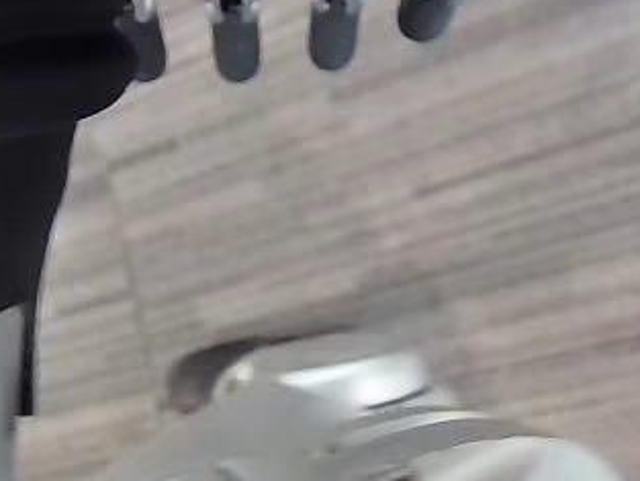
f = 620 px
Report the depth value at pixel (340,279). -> approximately 60.9 cm
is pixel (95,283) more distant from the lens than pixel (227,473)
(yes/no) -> yes
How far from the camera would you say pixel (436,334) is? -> approximately 60.0 cm
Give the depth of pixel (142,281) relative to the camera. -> approximately 64.5 cm
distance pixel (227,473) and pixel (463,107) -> approximately 48.1 cm
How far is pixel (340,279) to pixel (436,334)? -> approximately 9.9 cm
